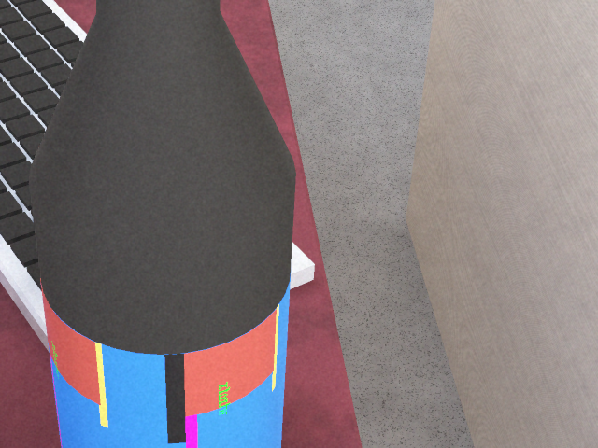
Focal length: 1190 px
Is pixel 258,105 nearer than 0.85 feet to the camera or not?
no
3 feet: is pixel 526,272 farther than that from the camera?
yes
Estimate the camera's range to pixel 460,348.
4.9 feet
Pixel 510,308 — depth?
4.2 feet
